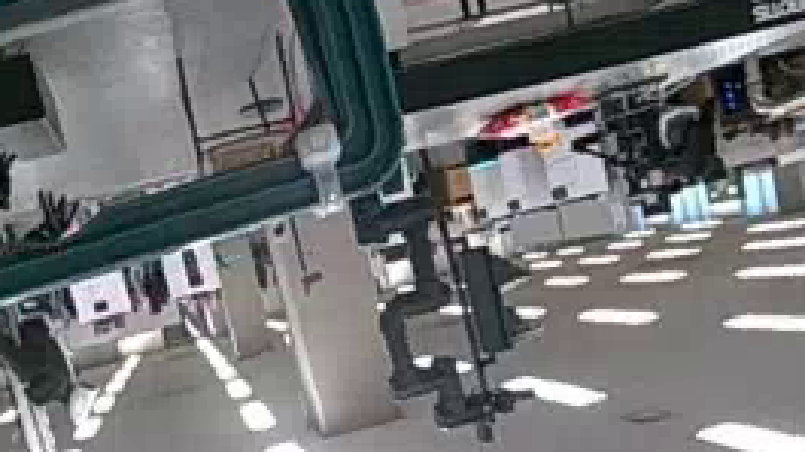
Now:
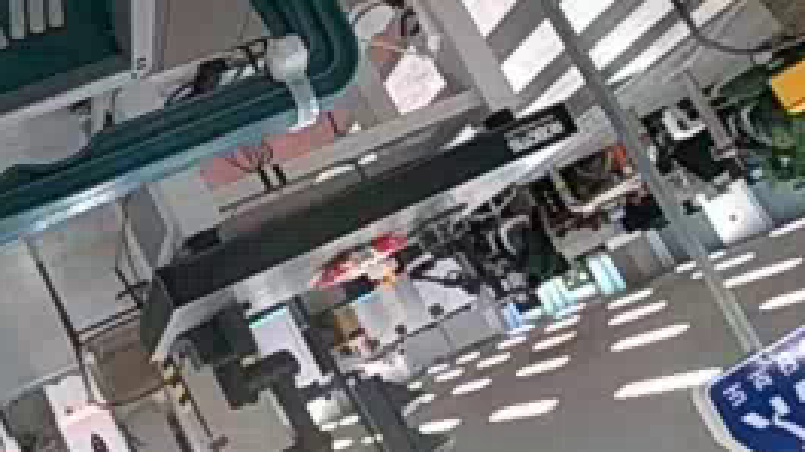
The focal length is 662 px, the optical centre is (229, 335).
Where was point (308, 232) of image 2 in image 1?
[492, 74]
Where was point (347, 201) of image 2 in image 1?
[545, 47]
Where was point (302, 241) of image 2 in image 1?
[481, 83]
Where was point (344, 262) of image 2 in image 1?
[516, 116]
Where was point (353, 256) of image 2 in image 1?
[528, 111]
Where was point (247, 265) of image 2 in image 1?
[423, 97]
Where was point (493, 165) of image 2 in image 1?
[724, 34]
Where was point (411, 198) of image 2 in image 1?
[617, 57]
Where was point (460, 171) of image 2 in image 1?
[682, 35]
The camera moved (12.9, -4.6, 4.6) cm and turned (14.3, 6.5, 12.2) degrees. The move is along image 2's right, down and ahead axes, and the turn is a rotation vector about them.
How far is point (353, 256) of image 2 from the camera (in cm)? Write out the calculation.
Same point in image 1: (528, 111)
Lens distortion: small
Without the rotation = (528, 111) rotated by (-14.3, -6.5, -12.2) degrees = (396, 244)
Shift in x = 396 - 353 = 43 px
Pixels from centre = 396 - 229 = 167 px
Depth = (focal length * move right - pixels from centre * move ahead) / shift = (662 * 12.9 - 167 * 4.6) / 43 = (8539.8 - 768.2) / 43 = 7771.6 / 43 = 180.7 cm
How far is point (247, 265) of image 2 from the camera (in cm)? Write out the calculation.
Same point in image 1: (423, 97)
Lens distortion: small
Without the rotation = (423, 97) rotated by (-14.3, -6.5, -12.2) degrees = (302, 249)
Shift in x = 302 - 247 = 55 px
Pixels from centre = 302 - 229 = 73 px
Depth = (focal length * move right - pixels from centre * move ahead) / shift = (662 * 12.9 - 73 * 4.6) / 55 = (8539.8 - 335.8) / 55 = 8204 / 55 = 149.2 cm
